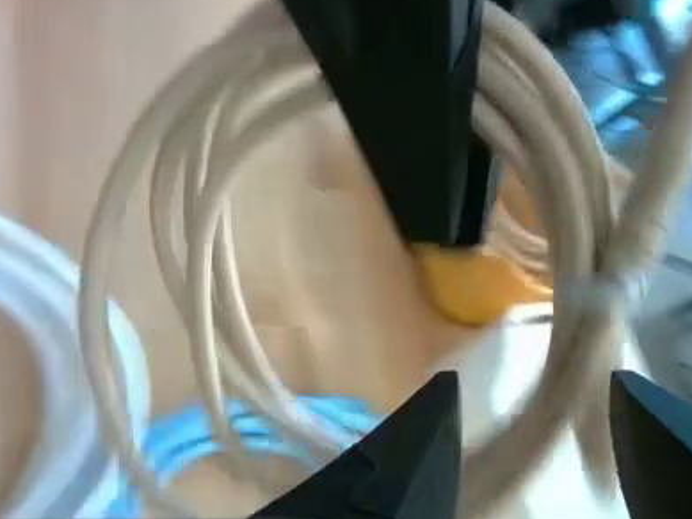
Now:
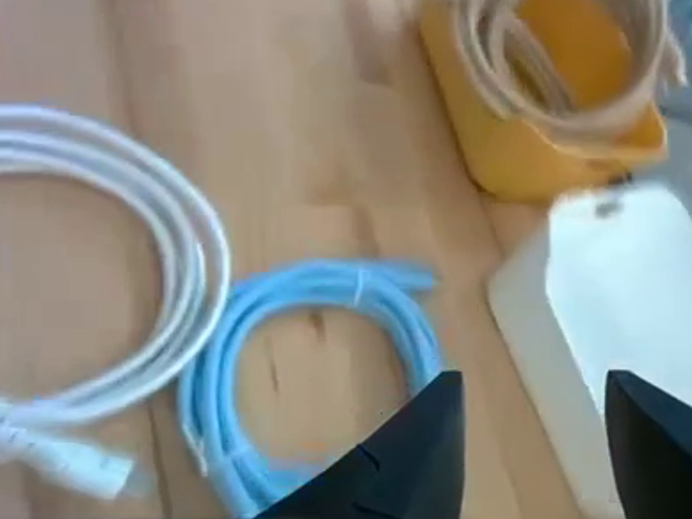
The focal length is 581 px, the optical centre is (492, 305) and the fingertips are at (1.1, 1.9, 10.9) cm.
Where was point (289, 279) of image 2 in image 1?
[210, 424]
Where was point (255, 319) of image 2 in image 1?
[173, 470]
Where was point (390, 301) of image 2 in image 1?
[328, 436]
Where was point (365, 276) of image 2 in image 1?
[305, 411]
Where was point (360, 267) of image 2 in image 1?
[299, 404]
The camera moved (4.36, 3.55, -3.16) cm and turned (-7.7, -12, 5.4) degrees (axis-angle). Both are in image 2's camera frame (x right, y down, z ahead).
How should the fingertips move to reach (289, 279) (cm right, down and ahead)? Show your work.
In image 1: (210, 424)
Lens distortion: small
Corrected for the turn = (210, 424) rotated by (7.7, 12, -5.4) degrees = (360, 357)
Shift in y = 357 - 279 = 78 px
Pixels from centre = 357 - 305 = 52 px
Depth = (focal length · move down - pixels from centre · move ahead) / shift = (581 · 3.55 - 52 · (-3.16)) / 78 = (2062.55 - (-164.32)) / 78 = 2226.87 / 78 = 28.5 cm
Right of the camera = (x - centre x) · depth / focal length = (289 - 492) · 28.5 / 581 = -10.0 cm
Down from the camera = (y - centre y) · depth / focal length = (279 - 305) · 28.5 / 581 = -1.3 cm
Offset = (right, down, depth) - fingertips = (-10.0, -1.3, 28.5) - (1.1, 1.9, 10.9) = (-11.1, -3.2, 17.6) cm
Would the fingertips close on that exact spot? no
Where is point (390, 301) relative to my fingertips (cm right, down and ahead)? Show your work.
In image 1: (328, 436)
Lens distortion: small
Corrected for the turn = (328, 436) rotated by (7.7, 12, -5.4) degrees = (465, 361)
Shift in x = 465 - 390 = 75 px
Pixels from centre = 465 - 492 = -27 px
Depth = (focal length · move right - pixels from centre · move ahead) / shift = (581 · 4.36 - (-27) · (-3.16)) / 75 = (2533.16 - 85.32) / 75 = 2447.84 / 75 = 32.6 cm
Right of the camera = (x - centre x) · depth / focal length = (390 - 492) · 32.6 / 581 = -5.7 cm
Down from the camera = (y - centre y) · depth / focal length = (301 - 305) · 32.6 / 581 = -0.2 cm
Offset = (right, down, depth) - fingertips = (-5.7, -0.2, 32.6) - (1.1, 1.9, 10.9) = (-6.8, -2.1, 21.7) cm
Would the fingertips close on that exact spot? no
